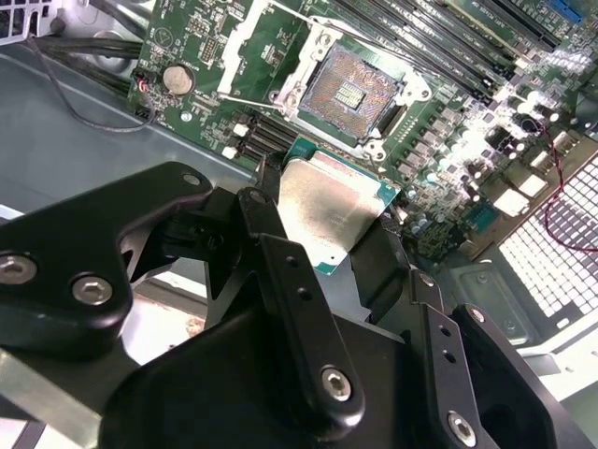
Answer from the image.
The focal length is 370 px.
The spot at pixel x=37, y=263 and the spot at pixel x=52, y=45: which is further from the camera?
the spot at pixel x=52, y=45
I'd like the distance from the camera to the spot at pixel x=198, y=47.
0.254 m
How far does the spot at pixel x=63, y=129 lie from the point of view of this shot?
0.226 m
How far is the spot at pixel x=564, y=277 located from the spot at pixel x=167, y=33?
0.309 m
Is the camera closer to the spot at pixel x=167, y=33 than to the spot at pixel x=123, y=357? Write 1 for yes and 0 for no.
0
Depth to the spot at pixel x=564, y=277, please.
0.238 m
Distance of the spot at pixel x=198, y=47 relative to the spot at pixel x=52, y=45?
0.102 m
